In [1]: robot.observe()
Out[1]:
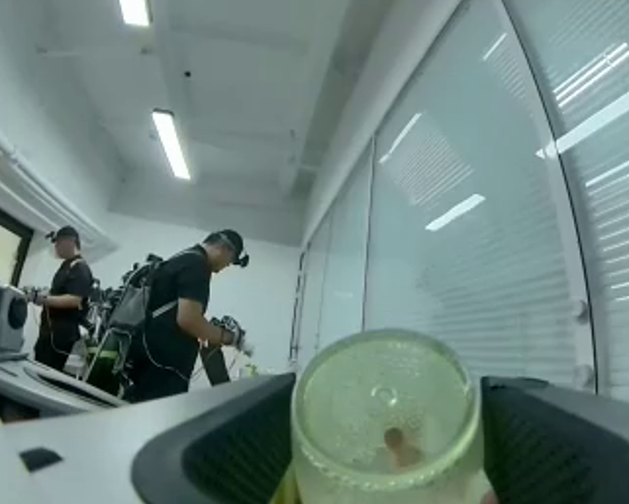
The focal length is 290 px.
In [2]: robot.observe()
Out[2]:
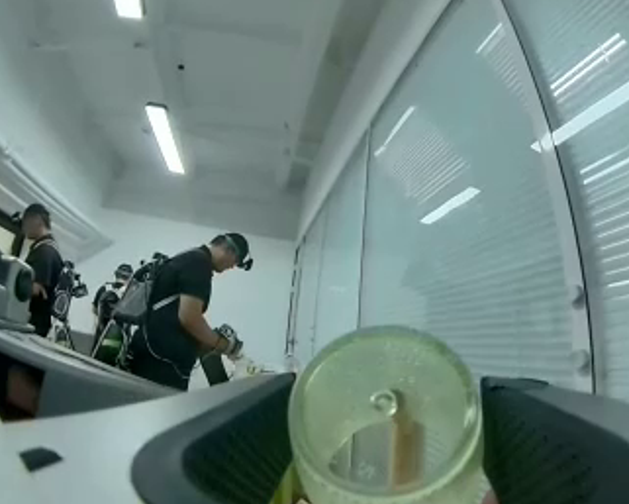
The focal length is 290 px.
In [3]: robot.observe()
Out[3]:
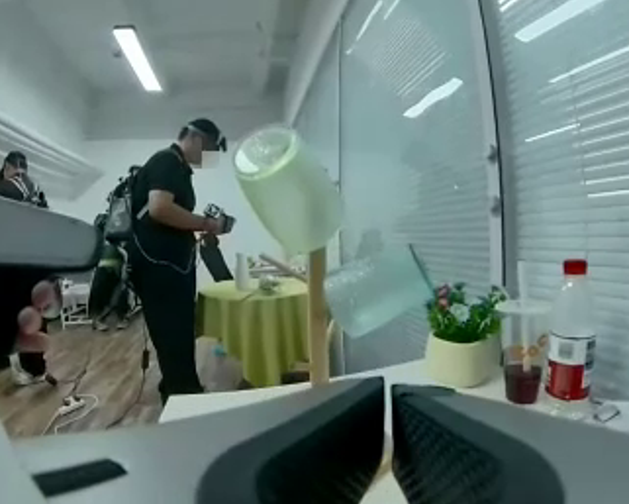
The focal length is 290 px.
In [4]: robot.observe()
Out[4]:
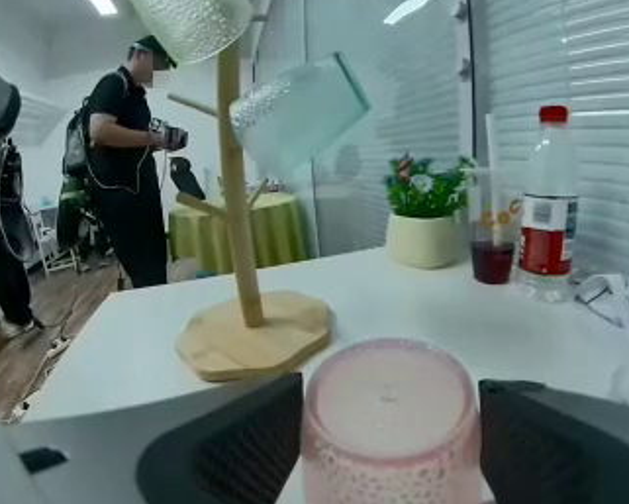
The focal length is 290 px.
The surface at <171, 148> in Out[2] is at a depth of 3.06 m.
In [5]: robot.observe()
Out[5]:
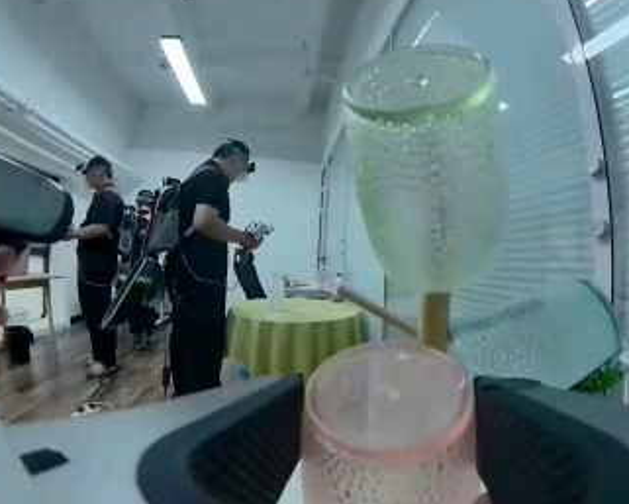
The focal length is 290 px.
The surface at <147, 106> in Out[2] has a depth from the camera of 2.48 m.
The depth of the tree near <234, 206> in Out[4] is 0.27 m.
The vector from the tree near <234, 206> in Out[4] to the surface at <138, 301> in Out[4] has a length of 0.27 m.
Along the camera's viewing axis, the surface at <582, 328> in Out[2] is 0.34 m out.
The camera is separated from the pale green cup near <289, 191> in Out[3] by 0.22 m.
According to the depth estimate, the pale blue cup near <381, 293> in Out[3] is 0.29 m from the camera.
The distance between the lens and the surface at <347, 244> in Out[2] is 1.80 m.
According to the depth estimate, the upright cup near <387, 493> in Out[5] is 0.07 m from the camera.
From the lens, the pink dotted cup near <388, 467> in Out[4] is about 0.07 m away.
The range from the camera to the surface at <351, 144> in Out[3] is 1.36 m.
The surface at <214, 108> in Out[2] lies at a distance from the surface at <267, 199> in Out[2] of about 1.69 m.
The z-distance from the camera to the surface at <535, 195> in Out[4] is 0.26 m.
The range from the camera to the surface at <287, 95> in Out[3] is 3.77 m.
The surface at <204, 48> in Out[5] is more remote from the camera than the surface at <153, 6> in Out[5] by 0.76 m.
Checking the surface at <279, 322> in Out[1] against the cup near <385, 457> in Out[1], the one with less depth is the cup near <385, 457> in Out[1].
